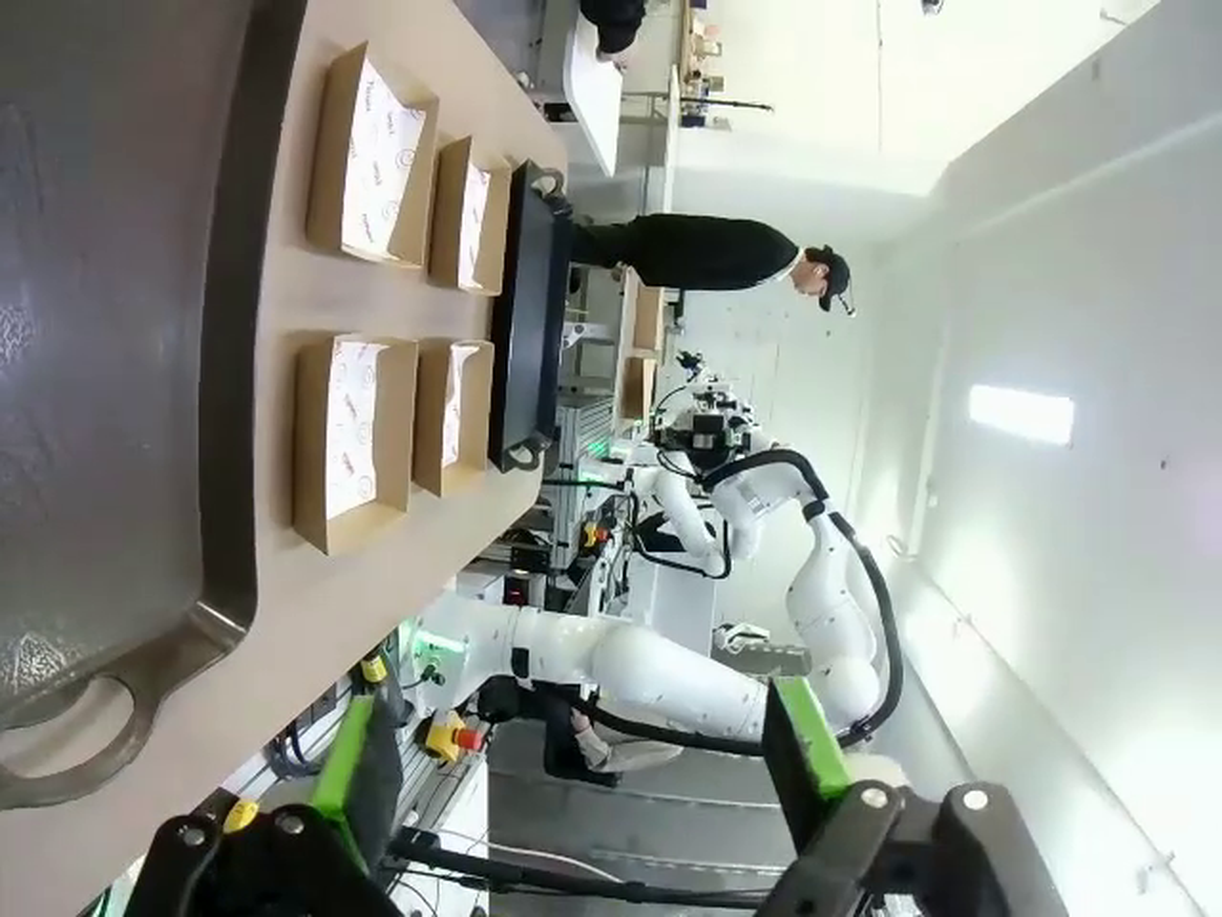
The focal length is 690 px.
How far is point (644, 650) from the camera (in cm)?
100.2
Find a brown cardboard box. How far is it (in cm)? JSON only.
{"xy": [461, 153], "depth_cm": 58.4}
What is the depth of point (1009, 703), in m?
2.633
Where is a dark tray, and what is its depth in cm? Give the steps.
Location: (520, 314)
Edge pixels: (514, 468), (542, 169)
Size in the image = √((542 - 514)² + (468 - 169)²) = 300 px
Physical size ≈ 40.2 cm
Depth = focal length × physical size / size in the image = 690 × 40.2 / 300 = 92.5 cm
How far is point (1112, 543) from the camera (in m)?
2.106
